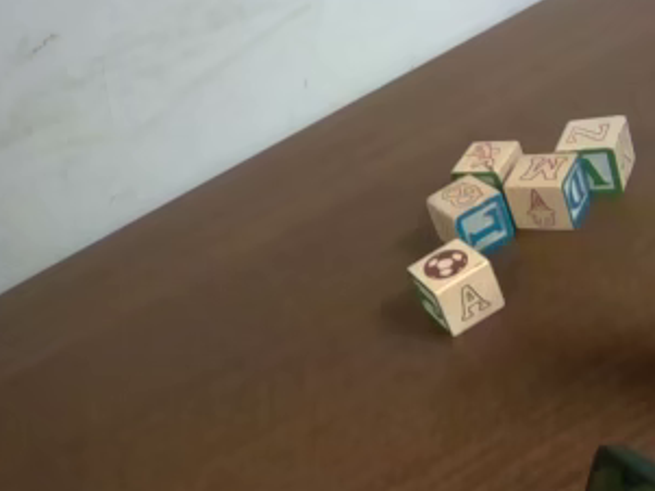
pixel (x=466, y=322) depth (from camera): 0.354 meters
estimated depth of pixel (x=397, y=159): 0.524 meters
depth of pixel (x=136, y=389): 0.423 meters
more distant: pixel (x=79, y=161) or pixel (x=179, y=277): Pixel (x=79, y=161)
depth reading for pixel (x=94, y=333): 0.497 meters
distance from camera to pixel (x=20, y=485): 0.393 meters
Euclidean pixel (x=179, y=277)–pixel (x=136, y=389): 0.112 meters
